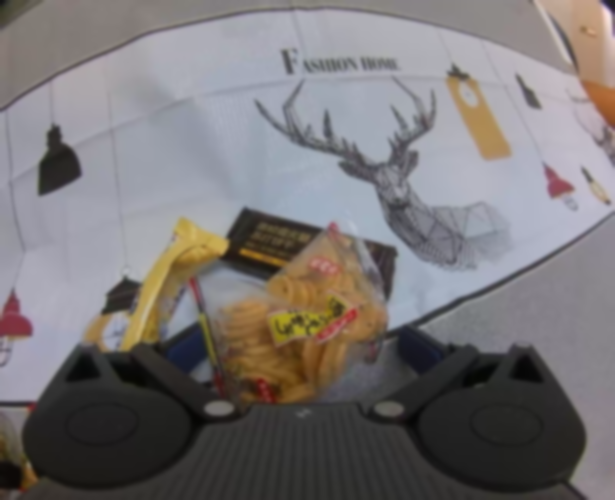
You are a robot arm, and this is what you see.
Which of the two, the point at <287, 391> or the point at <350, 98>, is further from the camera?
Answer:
The point at <350, 98>.
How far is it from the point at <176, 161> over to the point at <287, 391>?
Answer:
19.0 centimeters.
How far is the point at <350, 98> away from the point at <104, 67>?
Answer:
23.7 centimeters.
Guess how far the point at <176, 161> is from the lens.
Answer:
20.6 centimeters.
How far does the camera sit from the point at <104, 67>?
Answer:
17.2 centimeters.
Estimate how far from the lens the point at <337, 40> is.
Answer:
22.2 centimeters.
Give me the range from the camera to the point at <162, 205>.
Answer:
20.5 centimeters.
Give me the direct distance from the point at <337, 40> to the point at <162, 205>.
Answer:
22.3 centimeters.
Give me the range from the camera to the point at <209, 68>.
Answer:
20.1 centimeters.
